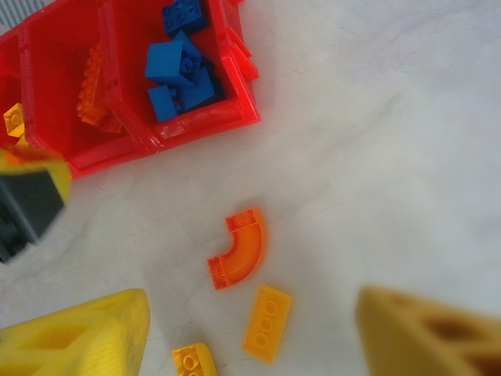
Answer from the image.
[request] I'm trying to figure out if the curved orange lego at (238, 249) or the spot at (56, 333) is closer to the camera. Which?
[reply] the spot at (56, 333)
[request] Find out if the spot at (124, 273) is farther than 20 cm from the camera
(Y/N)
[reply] Y
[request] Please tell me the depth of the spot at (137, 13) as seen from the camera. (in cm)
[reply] around 32.4 cm
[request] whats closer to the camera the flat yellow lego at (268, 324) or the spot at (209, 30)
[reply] the flat yellow lego at (268, 324)
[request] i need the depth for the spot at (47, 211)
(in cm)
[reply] around 23.4 cm
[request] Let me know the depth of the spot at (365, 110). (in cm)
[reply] around 27.2 cm
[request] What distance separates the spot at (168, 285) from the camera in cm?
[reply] around 34.0 cm
